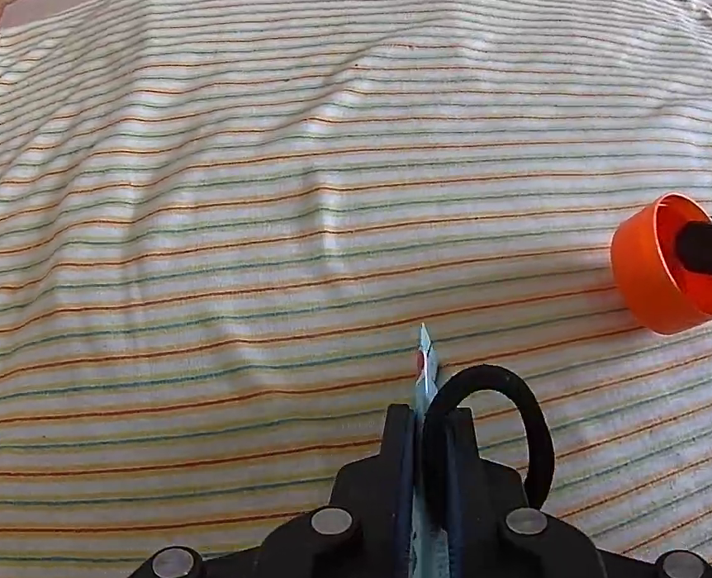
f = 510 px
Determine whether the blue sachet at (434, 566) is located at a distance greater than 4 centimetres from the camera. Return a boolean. True
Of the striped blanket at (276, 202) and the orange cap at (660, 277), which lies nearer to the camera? The orange cap
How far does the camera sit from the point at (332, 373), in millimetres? 153 millimetres
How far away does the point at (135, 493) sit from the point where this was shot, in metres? 0.132 metres
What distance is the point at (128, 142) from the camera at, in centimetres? 19.6 centimetres
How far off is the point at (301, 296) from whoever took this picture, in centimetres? 16.5 centimetres
